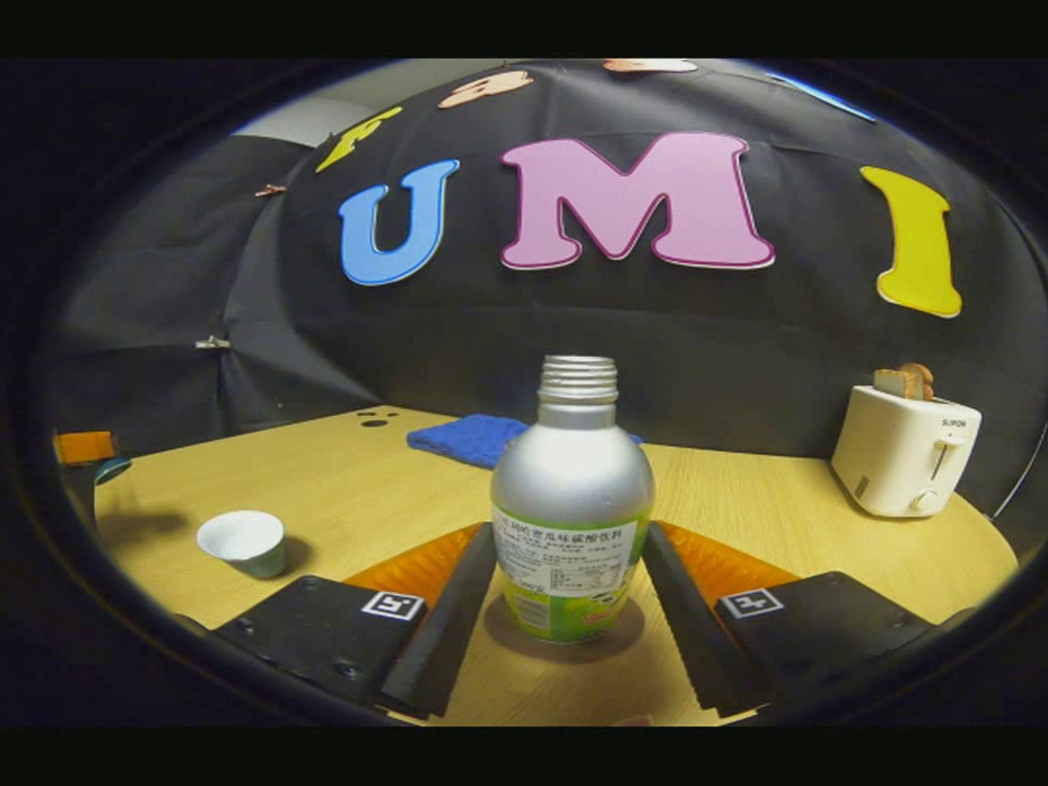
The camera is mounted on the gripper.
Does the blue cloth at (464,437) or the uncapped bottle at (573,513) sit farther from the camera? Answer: The blue cloth
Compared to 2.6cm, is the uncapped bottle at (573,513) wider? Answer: Yes
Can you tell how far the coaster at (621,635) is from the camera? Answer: 14.8cm
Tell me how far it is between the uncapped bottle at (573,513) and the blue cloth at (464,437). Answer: 36.4cm
